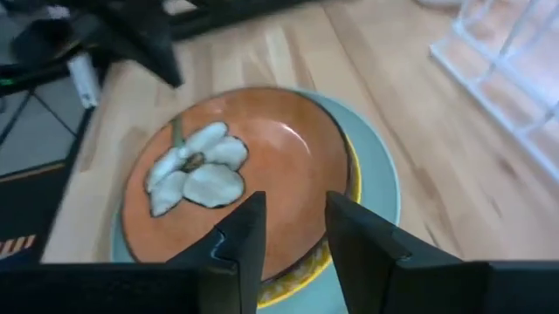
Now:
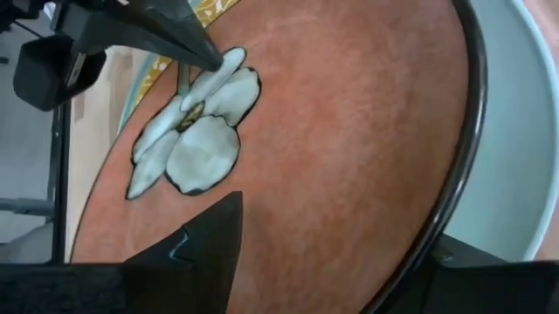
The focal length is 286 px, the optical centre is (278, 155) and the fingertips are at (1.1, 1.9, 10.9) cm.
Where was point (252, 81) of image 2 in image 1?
[240, 144]
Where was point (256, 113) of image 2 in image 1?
[249, 164]
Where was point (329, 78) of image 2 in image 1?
[290, 149]
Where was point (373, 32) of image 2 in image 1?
[309, 133]
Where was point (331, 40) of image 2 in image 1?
[286, 131]
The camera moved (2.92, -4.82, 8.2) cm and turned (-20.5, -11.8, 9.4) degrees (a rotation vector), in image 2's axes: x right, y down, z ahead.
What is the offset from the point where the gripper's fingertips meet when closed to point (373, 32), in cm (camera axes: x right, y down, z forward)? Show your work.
Same point in image 1: (309, 133)
Lens distortion: too large to triangulate
Depth ≈ 13.4 cm
Right of the camera = (x - centre x) × depth / focal length = (373 - 278) × 13.4 / 286 = 4.5 cm
Down from the camera = (y - centre y) × depth / focal length = (32 - 155) × 13.4 / 286 = -5.8 cm
From the fingertips = (right, down, depth) - fingertips = (4.5, -5.8, 13.4) - (1.1, 1.9, 10.9) = (3.4, -7.7, 2.5) cm
Is that point where the fingertips would close? no
